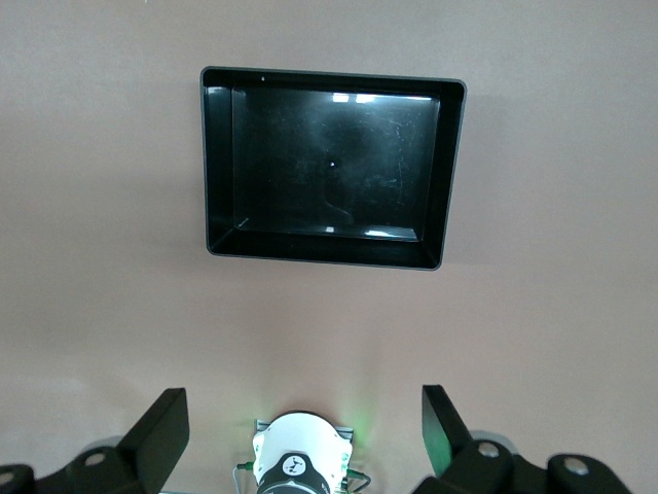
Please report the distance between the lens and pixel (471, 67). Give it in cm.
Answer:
54.5cm.
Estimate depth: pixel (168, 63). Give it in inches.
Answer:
22.5in.
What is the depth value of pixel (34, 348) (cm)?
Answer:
74.0cm.
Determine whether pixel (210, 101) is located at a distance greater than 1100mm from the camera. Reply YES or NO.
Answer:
NO.
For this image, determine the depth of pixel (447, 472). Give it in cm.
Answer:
9.4cm.
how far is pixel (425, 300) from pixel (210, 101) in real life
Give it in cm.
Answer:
43.9cm.
